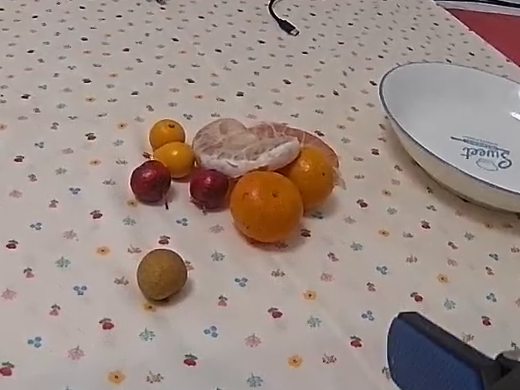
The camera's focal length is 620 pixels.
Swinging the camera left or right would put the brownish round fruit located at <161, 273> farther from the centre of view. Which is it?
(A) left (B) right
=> (B)
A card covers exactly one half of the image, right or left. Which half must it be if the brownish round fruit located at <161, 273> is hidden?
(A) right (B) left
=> (B)
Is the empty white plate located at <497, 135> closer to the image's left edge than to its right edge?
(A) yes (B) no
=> (B)
